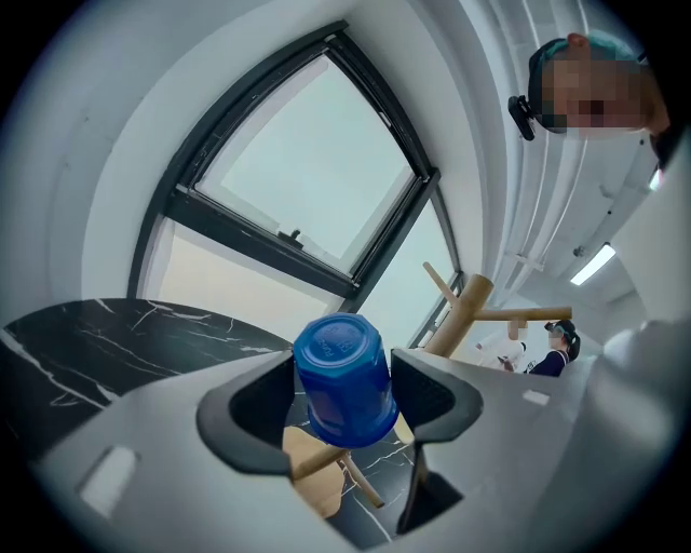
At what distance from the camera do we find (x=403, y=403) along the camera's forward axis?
9.2cm

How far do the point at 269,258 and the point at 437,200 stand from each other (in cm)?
115.6

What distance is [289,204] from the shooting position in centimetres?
59.4

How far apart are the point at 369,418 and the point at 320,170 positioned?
0.734 m

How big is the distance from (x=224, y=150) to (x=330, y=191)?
43.5 cm

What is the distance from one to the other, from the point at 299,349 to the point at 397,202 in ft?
3.104

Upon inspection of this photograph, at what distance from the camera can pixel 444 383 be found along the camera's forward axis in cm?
6.1

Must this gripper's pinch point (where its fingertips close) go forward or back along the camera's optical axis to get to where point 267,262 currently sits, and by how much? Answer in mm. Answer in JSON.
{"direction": "forward", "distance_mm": 456}

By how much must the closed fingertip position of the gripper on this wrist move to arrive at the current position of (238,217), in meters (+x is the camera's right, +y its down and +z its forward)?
(-0.356, -0.238, 0.354)

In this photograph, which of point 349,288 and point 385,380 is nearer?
point 385,380

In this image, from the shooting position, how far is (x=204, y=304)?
522 millimetres

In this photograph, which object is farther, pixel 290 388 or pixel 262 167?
pixel 262 167

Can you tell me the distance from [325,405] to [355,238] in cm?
80.3

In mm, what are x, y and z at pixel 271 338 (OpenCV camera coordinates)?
(-204, 183, 417)

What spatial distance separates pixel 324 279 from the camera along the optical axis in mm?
748

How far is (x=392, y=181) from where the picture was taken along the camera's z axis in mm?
809

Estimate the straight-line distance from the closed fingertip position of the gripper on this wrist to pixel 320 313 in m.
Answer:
0.817

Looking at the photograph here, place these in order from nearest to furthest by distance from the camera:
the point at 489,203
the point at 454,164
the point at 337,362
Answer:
the point at 337,362 < the point at 454,164 < the point at 489,203

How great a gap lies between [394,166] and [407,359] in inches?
37.48

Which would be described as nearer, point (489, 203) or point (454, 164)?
point (454, 164)

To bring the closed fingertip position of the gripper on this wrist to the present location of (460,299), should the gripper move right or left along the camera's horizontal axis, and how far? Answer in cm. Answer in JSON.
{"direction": "right", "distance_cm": 8.4}

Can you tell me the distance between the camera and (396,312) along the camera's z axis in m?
1.414

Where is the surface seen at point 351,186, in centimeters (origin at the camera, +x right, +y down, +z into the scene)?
(3.3, -40.4, 69.9)

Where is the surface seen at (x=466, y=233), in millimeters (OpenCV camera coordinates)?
(1075, -350, 1211)

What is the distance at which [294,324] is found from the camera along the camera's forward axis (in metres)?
0.828

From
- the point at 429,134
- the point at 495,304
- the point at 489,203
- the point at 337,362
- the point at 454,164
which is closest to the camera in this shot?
the point at 337,362

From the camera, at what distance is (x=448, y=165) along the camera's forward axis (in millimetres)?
741
